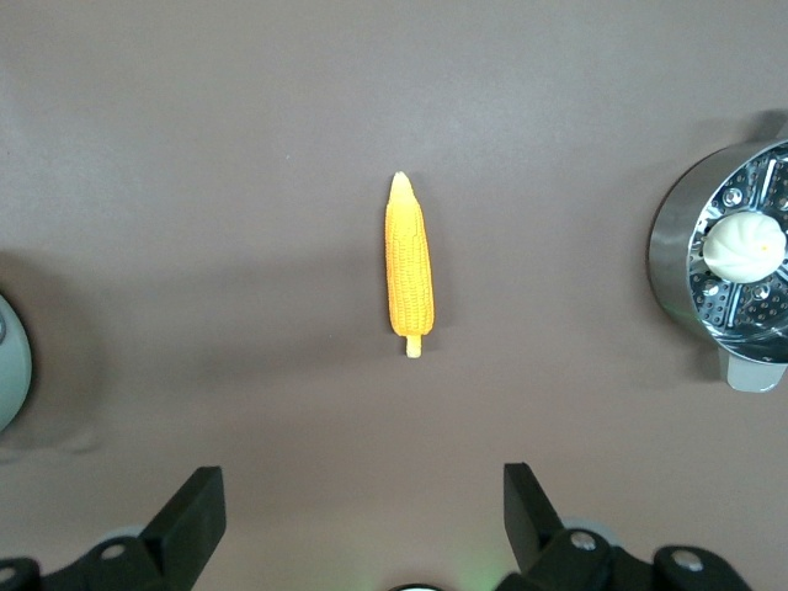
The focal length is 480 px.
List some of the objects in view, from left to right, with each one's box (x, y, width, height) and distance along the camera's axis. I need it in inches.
light blue plastic object: [0, 297, 32, 134]; 21.6 in
yellow toy corn: [385, 172, 50, 186]; 20.4 in
silver metal pot: [649, 139, 139, 253]; 22.2 in
white garlic bulb: [703, 212, 84, 71]; 20.2 in

